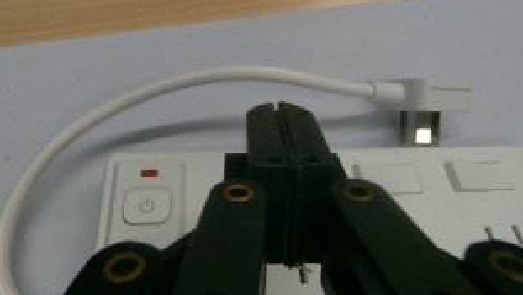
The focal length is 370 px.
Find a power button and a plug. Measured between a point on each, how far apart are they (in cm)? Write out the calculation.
Power button: pixel (148, 201), depth ≈ 14.3 cm
Plug: pixel (436, 96), depth ≈ 17.7 cm
Difference across the image ≈ 13.8 cm
Depth difference = 17.7 − 14.3 = 3.4 cm
Total distance = √(difference across the image² + depth difference²) = √(13.8² + 3.4²) = 14.2 cm
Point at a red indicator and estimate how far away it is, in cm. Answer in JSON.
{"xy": [148, 172], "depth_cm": 14.9}
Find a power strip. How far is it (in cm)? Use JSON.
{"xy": [478, 193], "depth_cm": 16.1}
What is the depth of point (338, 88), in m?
0.176
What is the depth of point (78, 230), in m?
0.161
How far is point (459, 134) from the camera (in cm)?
20.8
